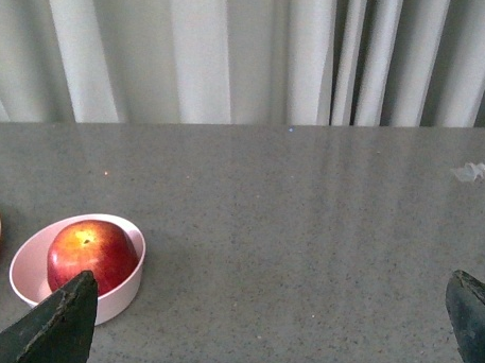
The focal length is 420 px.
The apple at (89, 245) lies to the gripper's left.
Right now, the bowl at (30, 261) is 37 cm from the gripper tips.
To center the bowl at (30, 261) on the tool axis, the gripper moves 21 cm to the left and 19 cm down.
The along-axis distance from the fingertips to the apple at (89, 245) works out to 21 cm.
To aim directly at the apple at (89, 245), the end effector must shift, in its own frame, down.
